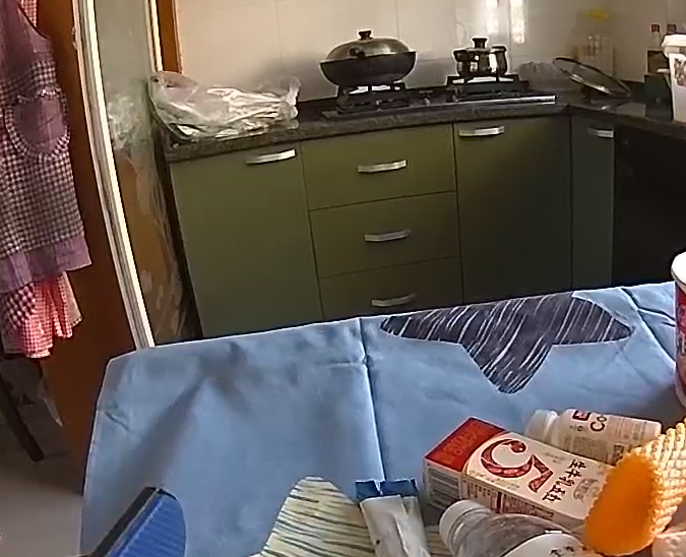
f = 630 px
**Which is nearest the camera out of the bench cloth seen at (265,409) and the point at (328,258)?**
The bench cloth seen at (265,409) is closer to the camera.

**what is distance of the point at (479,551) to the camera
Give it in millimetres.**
Maybe 266 mm.

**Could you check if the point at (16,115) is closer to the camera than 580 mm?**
No

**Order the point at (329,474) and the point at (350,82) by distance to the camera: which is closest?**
That would be the point at (329,474).

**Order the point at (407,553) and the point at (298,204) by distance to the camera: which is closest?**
The nearer one is the point at (407,553).

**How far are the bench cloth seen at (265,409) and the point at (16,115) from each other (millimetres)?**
Just about 1000 mm.

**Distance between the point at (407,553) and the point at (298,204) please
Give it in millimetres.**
It comes to 1636 mm.

